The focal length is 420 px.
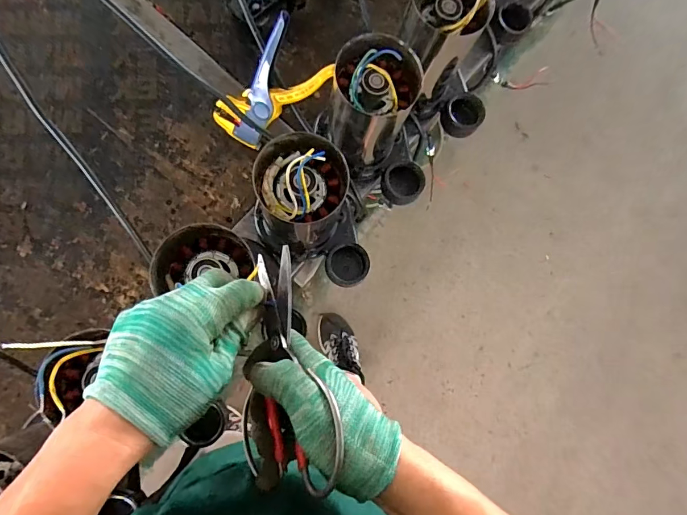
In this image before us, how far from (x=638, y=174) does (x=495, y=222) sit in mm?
559

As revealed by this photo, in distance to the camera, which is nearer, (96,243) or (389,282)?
(96,243)

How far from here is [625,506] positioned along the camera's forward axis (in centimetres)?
136.2

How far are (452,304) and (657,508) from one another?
927 millimetres

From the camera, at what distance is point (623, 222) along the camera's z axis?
1.476 meters

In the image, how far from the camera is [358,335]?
1346mm

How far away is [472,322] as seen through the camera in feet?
4.560

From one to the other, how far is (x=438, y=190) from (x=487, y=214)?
0.194 m

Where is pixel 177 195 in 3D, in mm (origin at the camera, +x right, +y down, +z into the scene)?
(-220, -82, 562)

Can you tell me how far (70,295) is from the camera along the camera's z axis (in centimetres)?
52.7

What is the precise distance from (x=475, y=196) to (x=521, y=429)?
77.1 cm

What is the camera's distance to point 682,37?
5.438 ft

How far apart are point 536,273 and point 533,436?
20.63 inches

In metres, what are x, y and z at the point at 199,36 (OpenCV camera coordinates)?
(-0.203, -0.311, 0.599)

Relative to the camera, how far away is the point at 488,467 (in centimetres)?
132.0

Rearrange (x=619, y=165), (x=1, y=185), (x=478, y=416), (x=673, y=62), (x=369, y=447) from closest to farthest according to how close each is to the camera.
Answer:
(x=369, y=447) < (x=1, y=185) < (x=478, y=416) < (x=619, y=165) < (x=673, y=62)

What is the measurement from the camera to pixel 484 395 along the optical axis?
1.356m

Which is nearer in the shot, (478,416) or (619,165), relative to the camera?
(478,416)

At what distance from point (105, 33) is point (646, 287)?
1.658m

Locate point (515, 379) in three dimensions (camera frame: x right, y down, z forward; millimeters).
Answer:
(557, 397, 1376)

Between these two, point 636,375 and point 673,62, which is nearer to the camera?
point 636,375

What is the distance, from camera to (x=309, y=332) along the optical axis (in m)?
1.313

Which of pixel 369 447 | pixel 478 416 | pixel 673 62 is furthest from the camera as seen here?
pixel 673 62
